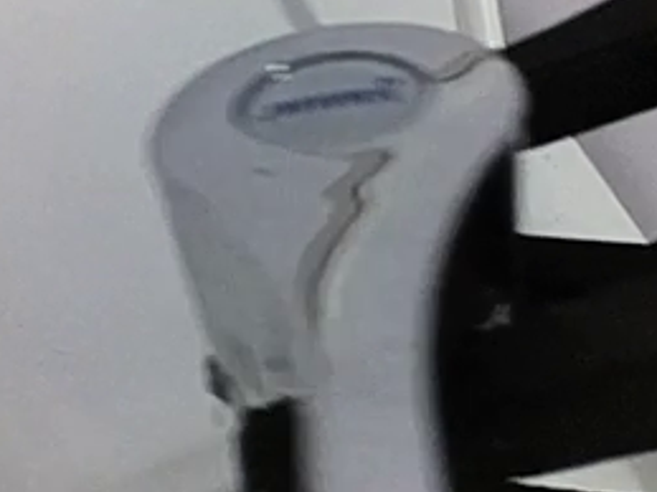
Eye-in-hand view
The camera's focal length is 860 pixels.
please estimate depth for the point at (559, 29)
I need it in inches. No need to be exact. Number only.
4
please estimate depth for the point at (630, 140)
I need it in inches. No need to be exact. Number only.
27
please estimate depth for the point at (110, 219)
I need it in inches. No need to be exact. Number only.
16
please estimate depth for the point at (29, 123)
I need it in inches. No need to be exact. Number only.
16
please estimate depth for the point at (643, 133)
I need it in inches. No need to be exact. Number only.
27
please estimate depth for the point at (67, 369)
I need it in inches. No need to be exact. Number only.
14
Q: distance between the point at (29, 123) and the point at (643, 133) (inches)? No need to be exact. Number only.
19
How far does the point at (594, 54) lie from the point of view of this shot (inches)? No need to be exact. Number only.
3
